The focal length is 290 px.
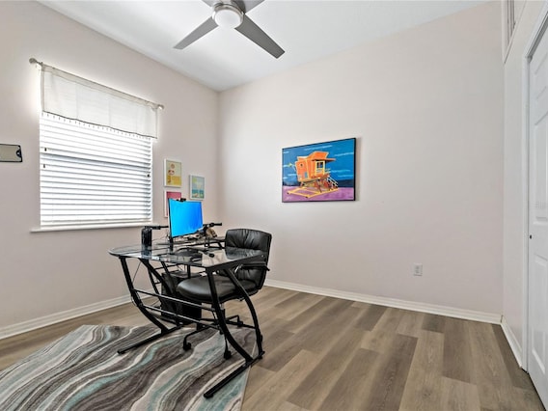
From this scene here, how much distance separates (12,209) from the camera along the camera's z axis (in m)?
2.46

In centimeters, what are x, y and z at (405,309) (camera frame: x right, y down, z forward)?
(143, 114, 323)

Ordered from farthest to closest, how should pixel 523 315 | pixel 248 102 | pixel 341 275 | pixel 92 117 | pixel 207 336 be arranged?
1. pixel 248 102
2. pixel 341 275
3. pixel 92 117
4. pixel 207 336
5. pixel 523 315

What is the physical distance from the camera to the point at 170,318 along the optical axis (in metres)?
2.73

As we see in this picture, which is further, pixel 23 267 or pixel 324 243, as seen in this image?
pixel 324 243

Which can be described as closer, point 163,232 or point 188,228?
point 188,228

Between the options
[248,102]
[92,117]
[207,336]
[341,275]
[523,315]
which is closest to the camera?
[523,315]

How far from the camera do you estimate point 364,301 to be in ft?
11.4

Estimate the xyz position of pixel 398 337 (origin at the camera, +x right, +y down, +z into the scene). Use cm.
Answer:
(106, 113, 252)

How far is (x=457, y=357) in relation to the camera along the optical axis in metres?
2.18

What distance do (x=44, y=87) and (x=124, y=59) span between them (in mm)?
1024

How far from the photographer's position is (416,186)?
10.5 ft

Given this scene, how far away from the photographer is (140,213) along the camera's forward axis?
3.58m

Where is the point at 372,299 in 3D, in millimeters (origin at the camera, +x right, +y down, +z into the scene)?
(1150, 1102, 3439)

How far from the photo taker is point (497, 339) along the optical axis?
2.50 metres

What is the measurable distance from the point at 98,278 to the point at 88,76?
7.19 feet

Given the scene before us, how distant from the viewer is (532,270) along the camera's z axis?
6.19 ft

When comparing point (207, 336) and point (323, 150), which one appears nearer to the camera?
point (207, 336)

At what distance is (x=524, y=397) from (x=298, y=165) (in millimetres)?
2981

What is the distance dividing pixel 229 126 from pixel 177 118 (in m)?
0.90

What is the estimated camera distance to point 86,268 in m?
2.99

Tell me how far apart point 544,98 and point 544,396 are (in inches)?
64.0

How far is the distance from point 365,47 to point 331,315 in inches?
123
